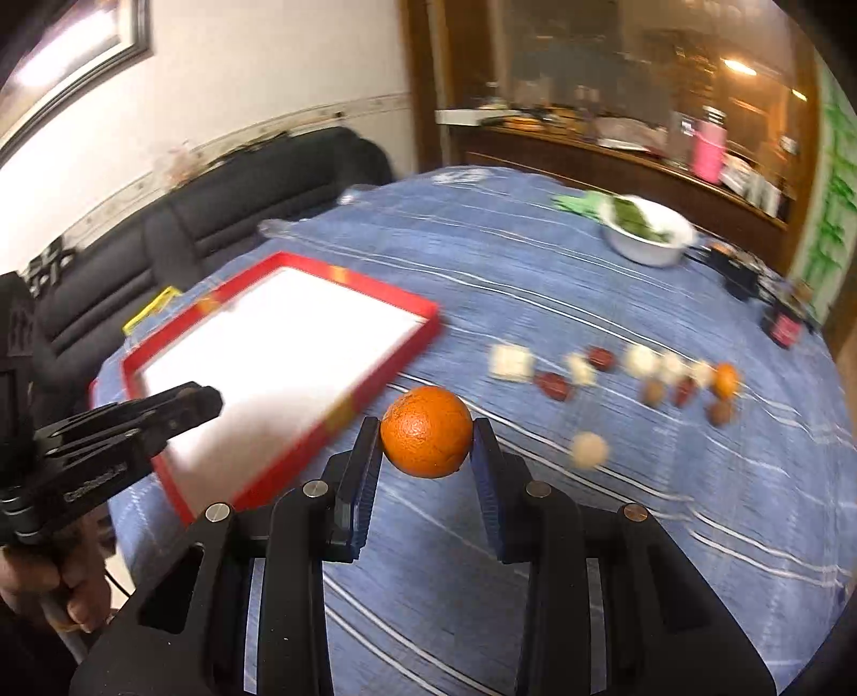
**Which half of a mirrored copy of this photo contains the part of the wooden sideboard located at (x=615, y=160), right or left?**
left

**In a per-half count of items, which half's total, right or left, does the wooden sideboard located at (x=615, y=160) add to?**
right

